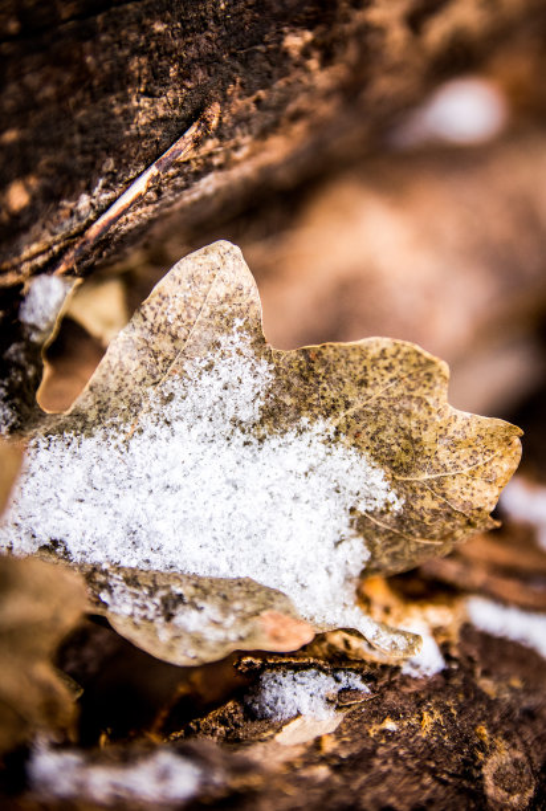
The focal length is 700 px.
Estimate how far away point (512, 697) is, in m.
0.095
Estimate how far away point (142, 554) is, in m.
0.083
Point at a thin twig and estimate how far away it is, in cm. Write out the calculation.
Pixel: (141, 187)
Edge pixels: (54, 273), (219, 105)
Size in pixels = √((219 - 54)² + (273 - 105)²) = 235 px
Actual size ≈ 2.9 cm
Distance from the camera = focal length × actual size / size in pixels = 700 × 2.9 / 235 = 8.6 cm
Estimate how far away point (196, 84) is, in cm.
8.6
